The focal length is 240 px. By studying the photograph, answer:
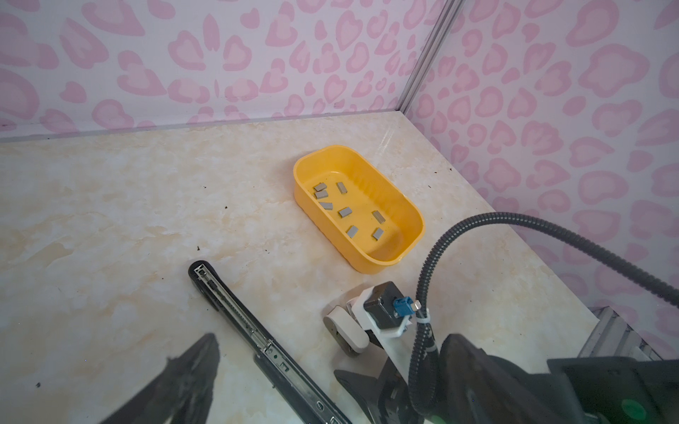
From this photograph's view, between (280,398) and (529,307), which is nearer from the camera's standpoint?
(280,398)

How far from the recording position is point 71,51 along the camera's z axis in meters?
0.368

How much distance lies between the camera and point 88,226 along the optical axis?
339 millimetres

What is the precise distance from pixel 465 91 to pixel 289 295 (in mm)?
701

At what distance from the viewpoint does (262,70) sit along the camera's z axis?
532 mm

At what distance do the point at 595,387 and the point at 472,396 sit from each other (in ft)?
0.611

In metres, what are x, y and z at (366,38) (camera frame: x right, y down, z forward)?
(0.090, -0.408, 0.598)

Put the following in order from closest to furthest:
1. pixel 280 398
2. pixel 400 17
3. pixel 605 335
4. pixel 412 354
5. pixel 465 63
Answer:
pixel 412 354 → pixel 280 398 → pixel 605 335 → pixel 400 17 → pixel 465 63

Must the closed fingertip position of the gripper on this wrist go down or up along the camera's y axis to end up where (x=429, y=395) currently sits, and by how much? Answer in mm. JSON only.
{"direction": "down", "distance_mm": 107}

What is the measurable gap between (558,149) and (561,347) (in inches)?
15.50

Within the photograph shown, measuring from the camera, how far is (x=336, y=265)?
409 mm

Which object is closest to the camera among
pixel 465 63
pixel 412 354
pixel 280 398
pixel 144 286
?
pixel 412 354

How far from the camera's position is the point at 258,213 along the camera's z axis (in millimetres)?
425

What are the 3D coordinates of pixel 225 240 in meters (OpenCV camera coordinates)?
(-0.169, 0.044, 0.382)

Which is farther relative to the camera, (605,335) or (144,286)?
(605,335)

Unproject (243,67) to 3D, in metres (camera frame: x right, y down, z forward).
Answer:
(-0.185, -0.288, 0.507)

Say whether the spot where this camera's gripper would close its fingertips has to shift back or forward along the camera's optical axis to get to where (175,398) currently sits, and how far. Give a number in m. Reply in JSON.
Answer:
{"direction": "back", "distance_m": 0.024}

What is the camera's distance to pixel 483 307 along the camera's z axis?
440 millimetres

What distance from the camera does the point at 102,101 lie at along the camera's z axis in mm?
430

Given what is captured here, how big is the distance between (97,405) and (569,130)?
2.916ft

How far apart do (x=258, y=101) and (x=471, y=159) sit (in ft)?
2.023

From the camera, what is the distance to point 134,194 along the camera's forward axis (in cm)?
38.6

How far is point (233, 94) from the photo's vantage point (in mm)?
538

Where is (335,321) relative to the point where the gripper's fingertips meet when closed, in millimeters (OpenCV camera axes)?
(7, 88, 229)

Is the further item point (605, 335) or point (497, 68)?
point (497, 68)

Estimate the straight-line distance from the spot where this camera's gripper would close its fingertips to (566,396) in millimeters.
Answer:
145

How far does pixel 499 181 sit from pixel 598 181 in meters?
0.185
